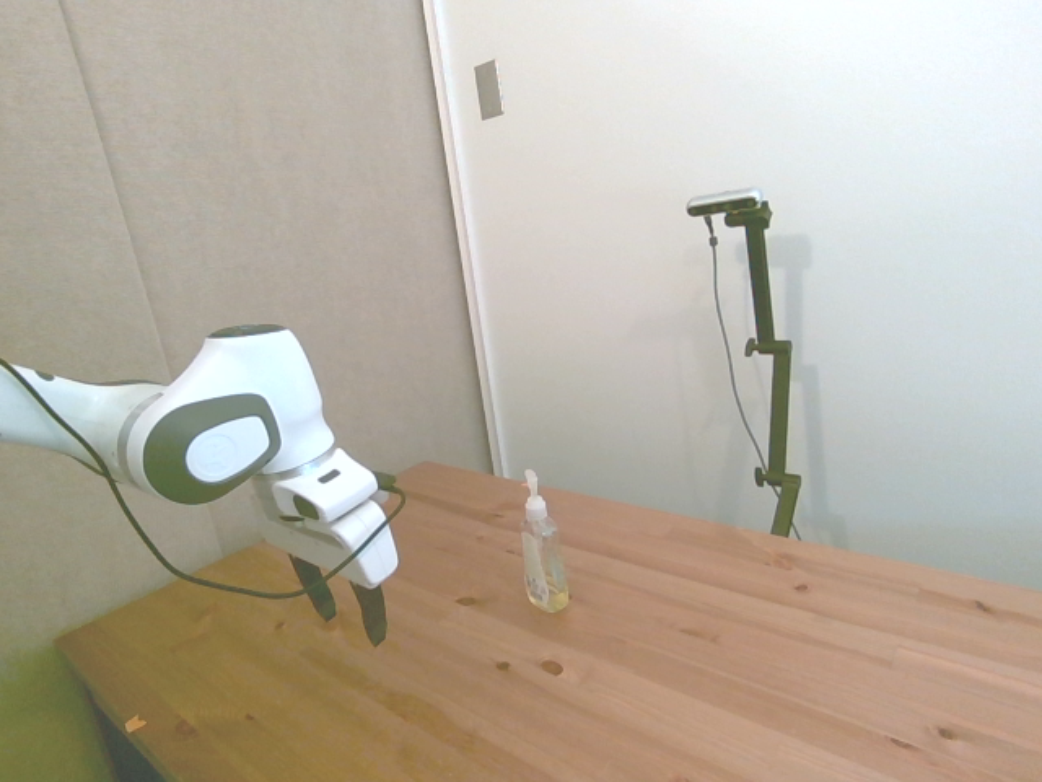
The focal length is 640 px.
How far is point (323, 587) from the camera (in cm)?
72.6
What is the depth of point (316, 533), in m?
0.643
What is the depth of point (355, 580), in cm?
64.0
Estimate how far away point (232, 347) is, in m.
0.559
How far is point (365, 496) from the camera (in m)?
0.605
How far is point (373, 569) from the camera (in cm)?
60.2
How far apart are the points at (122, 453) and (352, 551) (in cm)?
20.7
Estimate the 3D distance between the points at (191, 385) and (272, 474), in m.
0.113
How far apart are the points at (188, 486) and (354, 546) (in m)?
0.151
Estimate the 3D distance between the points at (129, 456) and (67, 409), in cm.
8.1
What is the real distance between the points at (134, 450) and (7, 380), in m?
0.110
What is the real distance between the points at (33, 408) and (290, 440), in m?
0.199
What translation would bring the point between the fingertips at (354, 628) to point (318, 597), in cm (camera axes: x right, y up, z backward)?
-4.2, 3.2, -0.8
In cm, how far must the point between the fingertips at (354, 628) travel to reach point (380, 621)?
5.7
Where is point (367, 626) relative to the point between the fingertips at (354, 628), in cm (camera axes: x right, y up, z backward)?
2.6, 1.9, 4.8
